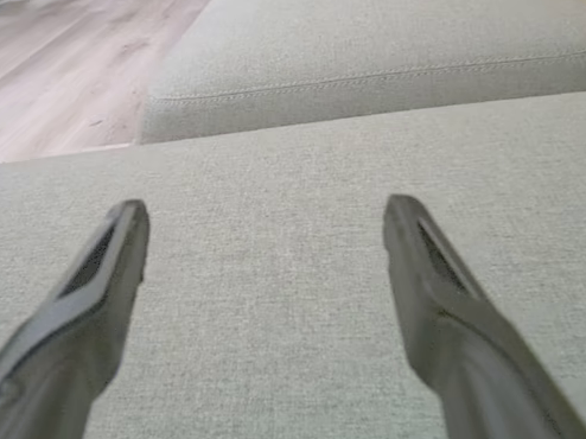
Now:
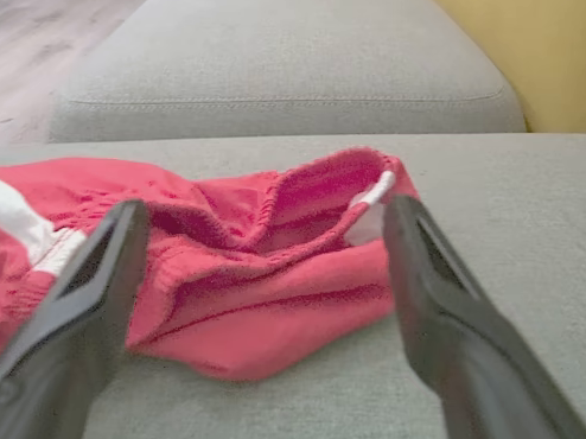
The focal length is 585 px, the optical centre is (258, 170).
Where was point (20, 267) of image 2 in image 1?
hidden
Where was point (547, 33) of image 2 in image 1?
out of view
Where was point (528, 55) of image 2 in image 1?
out of view
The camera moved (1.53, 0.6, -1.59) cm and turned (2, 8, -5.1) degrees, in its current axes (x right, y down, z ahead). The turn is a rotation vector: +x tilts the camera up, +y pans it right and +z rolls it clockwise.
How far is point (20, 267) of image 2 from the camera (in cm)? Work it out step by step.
Same point in image 1: hidden, so can't triangulate
Depth: about 21.5 cm
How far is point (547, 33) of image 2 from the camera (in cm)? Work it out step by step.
Same point in image 1: out of view, so can't triangulate
Depth: about 65.5 cm
